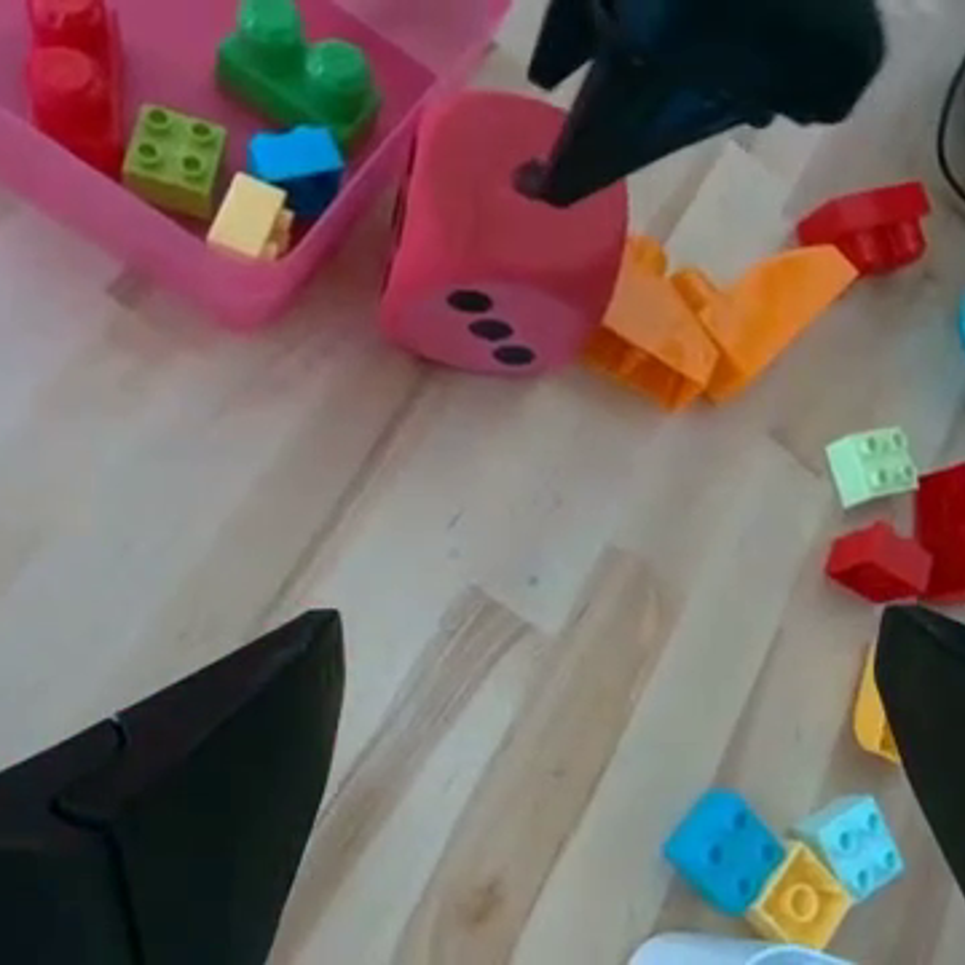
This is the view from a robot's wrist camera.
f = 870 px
After trading the spots of the blue brick near <725, 853> and the green brick near <175, 151>, which way would the blue brick near <725, 853> have moved in the picture, right or left? Format: JSON
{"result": "left"}
Suppose the blue brick near <725, 853> got nudged directly toward the green brick near <175, 151>. Would it move to the left or right in the image? Format: JSON
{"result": "left"}
